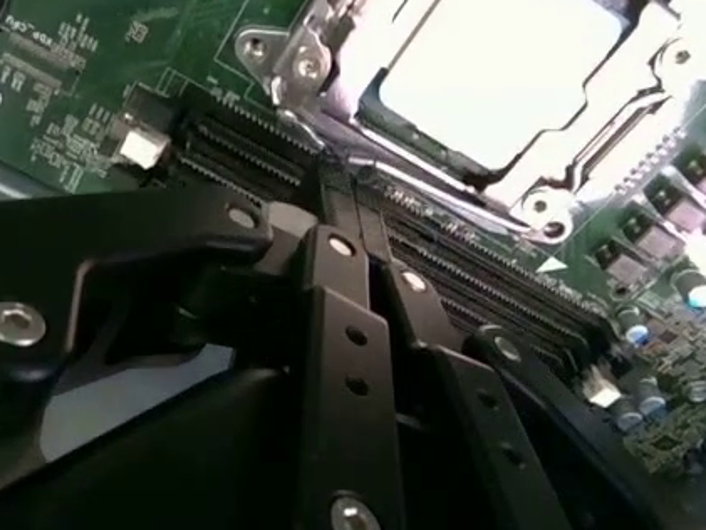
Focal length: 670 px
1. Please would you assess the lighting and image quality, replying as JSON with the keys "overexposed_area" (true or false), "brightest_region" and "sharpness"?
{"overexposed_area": true, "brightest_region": "the flat surface inside the metal socket frame, near the top", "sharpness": "somewhat soft"}
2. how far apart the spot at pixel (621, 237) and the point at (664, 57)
around 5.3 centimetres
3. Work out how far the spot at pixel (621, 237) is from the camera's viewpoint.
around 19.0 centimetres
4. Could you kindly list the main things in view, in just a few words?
Black gripper, green circuit board, black slots, metal processor socket, small components
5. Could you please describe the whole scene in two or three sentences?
A black mechanical gripper with jointed fingers reaches over a green circuit board. Its fingertips are close to a row of long black slots, next to a metal-framed processor socket. Small electronic components are visible around the board, especially on the right.
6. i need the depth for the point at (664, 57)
around 15.4 centimetres
